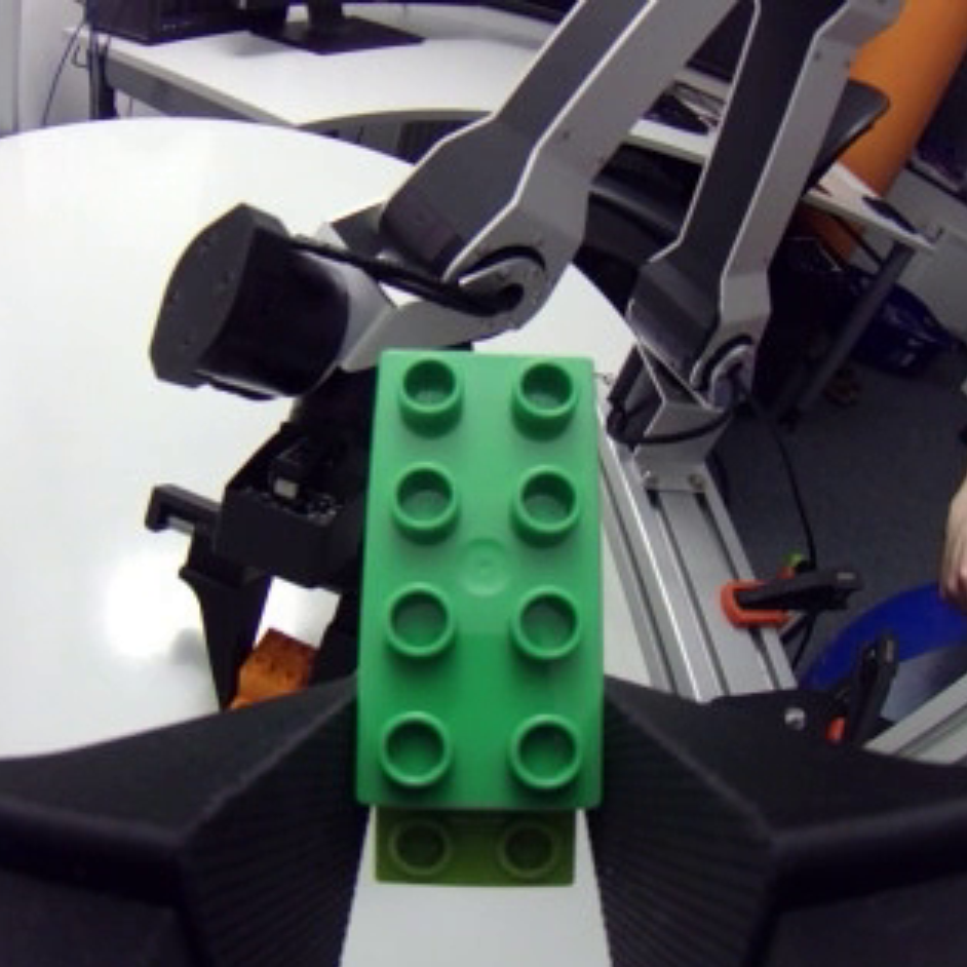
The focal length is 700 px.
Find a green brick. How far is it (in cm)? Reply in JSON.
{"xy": [481, 543], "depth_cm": 9.5}
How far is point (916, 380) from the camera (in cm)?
249.6
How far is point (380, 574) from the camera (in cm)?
9.5
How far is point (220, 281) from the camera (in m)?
0.221
